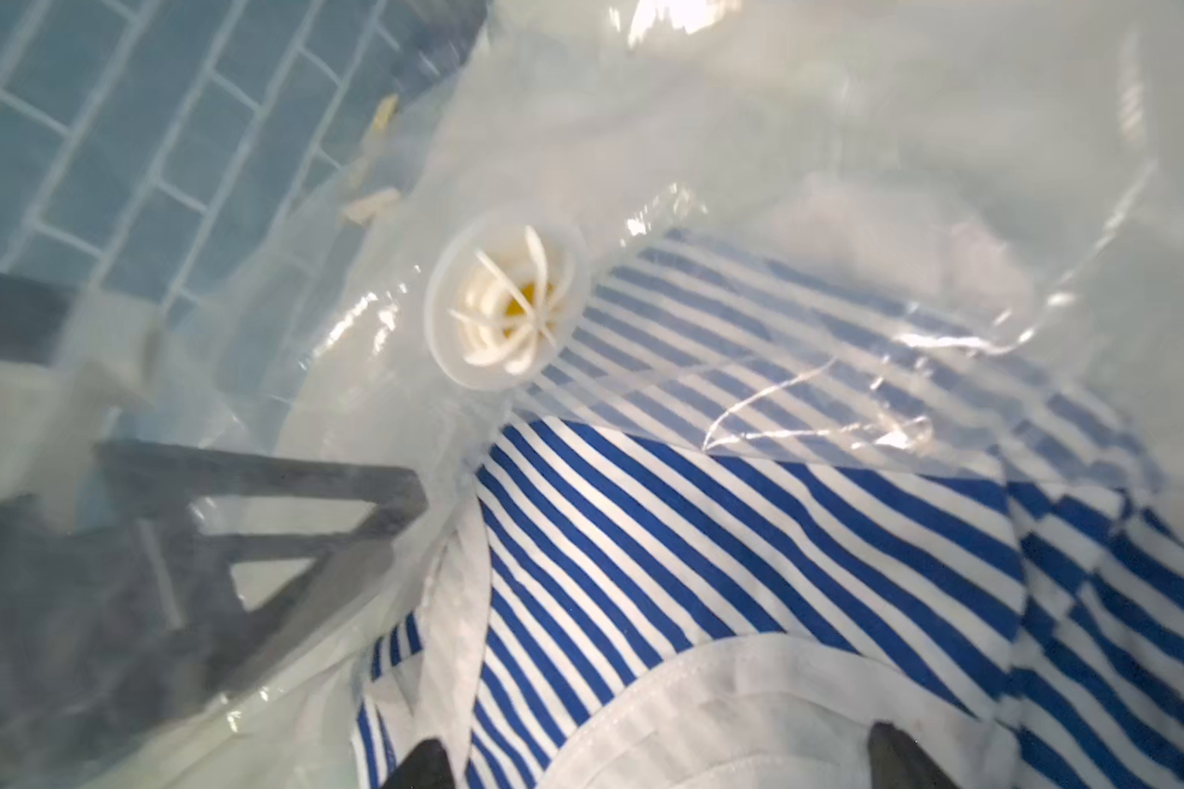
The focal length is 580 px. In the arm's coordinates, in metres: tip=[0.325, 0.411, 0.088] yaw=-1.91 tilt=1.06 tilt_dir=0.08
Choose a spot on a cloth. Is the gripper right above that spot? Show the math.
Cloth: pixel (933, 532)
Where the gripper would land: (810, 745)
Error right in the image: about 0.034 m
Error up in the image: about 0.047 m
Image right, in the arm's axes = (cos(yaw), sin(yaw)) = (cos(-1.91), sin(-1.91)) = (-0.333, -0.943)
Image up, in the arm's axes = (-sin(yaw), cos(yaw)) = (0.943, -0.333)
Move = error right * image right + error up * image up = 0.034 * (-0.333, -0.943) + 0.047 * (0.943, -0.333) = (0.033, -0.048) m
Target = tip + move = (0.325, 0.411) + (0.033, -0.048) = (0.358, 0.363) m
Distance to move = sqrt(0.033^2 + (-0.048)^2) = 0.058 m
Lined up (within 0.02 m)? 0.058 >= 0.02, so no
